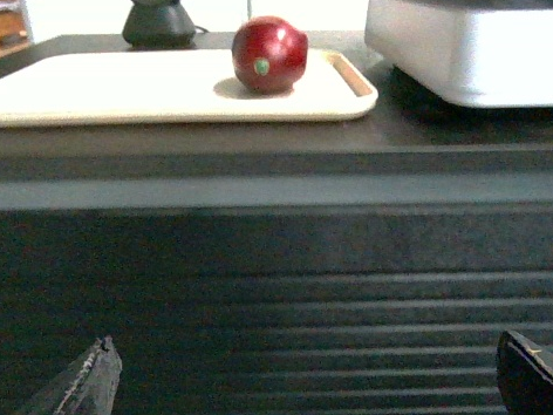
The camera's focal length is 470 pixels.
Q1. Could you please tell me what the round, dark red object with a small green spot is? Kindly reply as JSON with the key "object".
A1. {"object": "a piece of fruit, or a replica of one"}

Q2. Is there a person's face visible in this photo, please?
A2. No, there isn't.

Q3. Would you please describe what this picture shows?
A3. A close, low view over a dark ridged surface shows a cream board or tray with a round red item near its edge, a pale metallic container to the right, and gripper tips in the lower corners.

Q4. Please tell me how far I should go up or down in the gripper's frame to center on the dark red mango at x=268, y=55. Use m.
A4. up 0.013 metres

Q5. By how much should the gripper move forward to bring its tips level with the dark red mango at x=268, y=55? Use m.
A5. approximately 0.303 metres

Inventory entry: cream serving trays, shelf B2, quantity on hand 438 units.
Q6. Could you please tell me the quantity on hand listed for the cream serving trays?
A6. The quantity on hand is 438 units.

